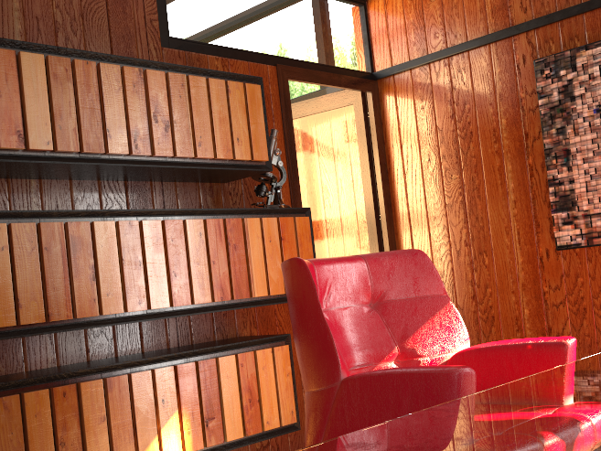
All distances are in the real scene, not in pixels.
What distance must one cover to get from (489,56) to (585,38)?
48 centimetres

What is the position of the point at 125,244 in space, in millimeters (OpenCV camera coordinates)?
(-590, 66, 2765)

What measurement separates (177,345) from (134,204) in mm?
585

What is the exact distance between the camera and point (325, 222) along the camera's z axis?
14.8ft

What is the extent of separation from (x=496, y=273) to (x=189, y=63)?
174cm

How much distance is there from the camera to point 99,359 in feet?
9.73

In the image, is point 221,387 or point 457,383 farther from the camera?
point 221,387

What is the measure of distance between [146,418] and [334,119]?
2261 mm

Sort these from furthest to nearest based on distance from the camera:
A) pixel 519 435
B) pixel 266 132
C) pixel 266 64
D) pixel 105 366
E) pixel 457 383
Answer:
pixel 266 64
pixel 266 132
pixel 105 366
pixel 457 383
pixel 519 435

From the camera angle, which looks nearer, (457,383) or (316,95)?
(457,383)

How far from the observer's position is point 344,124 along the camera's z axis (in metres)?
4.45

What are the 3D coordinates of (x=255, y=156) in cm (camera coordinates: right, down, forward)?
(-18, -27, 325)

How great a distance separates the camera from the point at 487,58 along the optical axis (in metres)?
3.90

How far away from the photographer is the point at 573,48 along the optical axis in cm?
354

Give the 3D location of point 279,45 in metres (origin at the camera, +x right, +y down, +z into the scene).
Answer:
(-0.10, -0.86, 3.92)

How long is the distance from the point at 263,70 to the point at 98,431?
1.88 m

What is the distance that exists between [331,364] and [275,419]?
1184 millimetres

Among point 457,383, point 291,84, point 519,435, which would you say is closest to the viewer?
point 519,435

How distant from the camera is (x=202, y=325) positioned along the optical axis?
335cm

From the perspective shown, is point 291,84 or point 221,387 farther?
point 291,84

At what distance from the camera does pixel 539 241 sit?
3.73 metres

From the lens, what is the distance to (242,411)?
3036 millimetres

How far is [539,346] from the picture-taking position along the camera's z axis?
2192 millimetres
